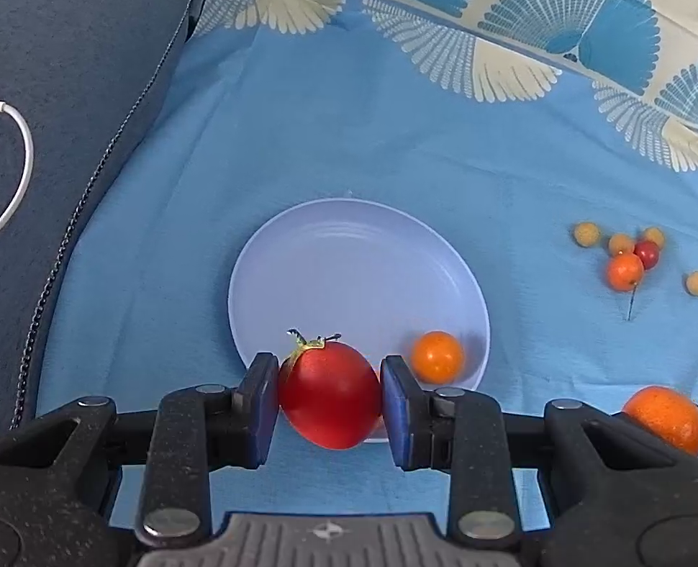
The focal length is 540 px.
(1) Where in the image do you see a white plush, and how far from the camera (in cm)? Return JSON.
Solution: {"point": null, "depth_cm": null}
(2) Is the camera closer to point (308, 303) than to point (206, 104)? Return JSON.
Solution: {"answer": true}
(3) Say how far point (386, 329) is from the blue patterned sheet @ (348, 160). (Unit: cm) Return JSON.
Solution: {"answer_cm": 17.1}
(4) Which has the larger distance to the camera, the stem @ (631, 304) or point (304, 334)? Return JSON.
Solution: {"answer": "stem @ (631, 304)"}
